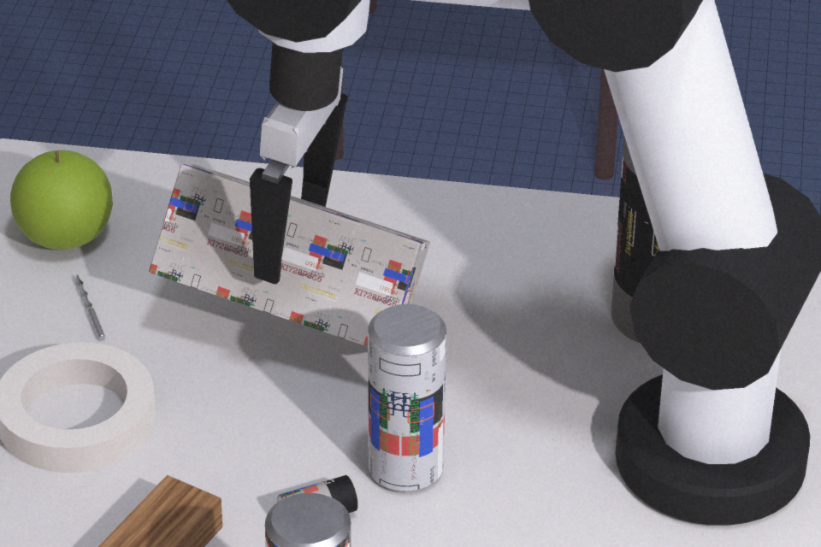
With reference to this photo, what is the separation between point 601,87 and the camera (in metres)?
3.363

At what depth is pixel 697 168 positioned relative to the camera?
1576 mm

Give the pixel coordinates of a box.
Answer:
(315,260)

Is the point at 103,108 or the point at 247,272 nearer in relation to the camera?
the point at 247,272

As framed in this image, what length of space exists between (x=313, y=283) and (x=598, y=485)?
0.253 metres

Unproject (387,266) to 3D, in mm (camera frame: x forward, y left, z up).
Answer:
(1791, 16, 5)

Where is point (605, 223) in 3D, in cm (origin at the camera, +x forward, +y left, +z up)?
(198.4, -15.6, 4.0)

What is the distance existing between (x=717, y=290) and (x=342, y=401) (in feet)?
1.111

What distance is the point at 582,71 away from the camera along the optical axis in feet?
12.006

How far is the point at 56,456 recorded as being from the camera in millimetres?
1746

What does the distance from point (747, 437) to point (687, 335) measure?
11.3 cm

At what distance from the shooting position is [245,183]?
1.827 m

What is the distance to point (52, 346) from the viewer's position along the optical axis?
1825 millimetres

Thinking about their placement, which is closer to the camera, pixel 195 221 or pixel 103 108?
pixel 195 221

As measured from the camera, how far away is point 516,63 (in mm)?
3674

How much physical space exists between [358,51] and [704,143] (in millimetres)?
2158

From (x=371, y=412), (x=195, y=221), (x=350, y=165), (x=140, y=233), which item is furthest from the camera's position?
(x=350, y=165)

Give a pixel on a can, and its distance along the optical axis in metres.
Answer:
(406, 397), 1.681 metres

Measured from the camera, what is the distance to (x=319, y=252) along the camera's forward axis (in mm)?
1802
